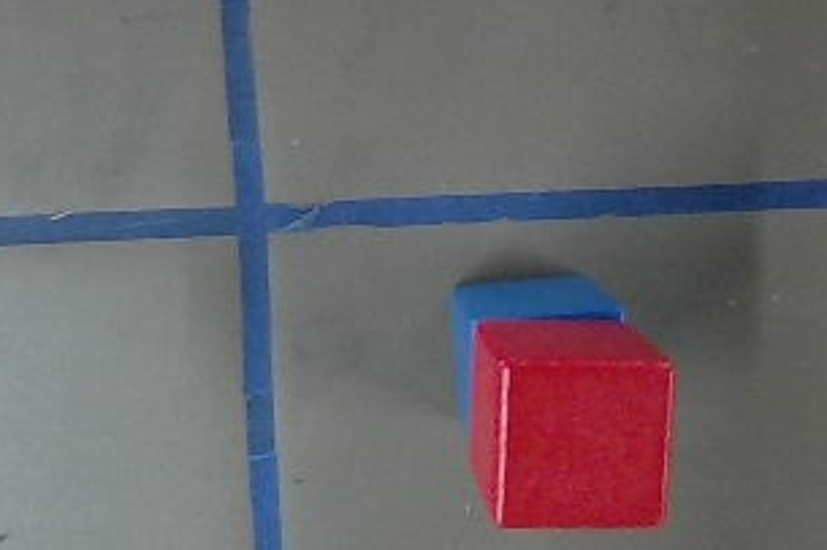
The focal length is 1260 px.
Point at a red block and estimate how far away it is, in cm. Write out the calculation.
Location: (576, 394)
Endpoints: (573, 321), (573, 526)
Span in pixels = 526 − 321 = 205 px
Physical span ≈ 6.0 cm
Distance = focal length × physical span ÷ span in pixels = 1260 × 6.0 ÷ 205 = 36.9 cm
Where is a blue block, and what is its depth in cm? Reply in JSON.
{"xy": [527, 299], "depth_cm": 41.1}
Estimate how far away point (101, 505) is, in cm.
44.2
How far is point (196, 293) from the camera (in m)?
0.431
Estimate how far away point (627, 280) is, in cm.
43.7
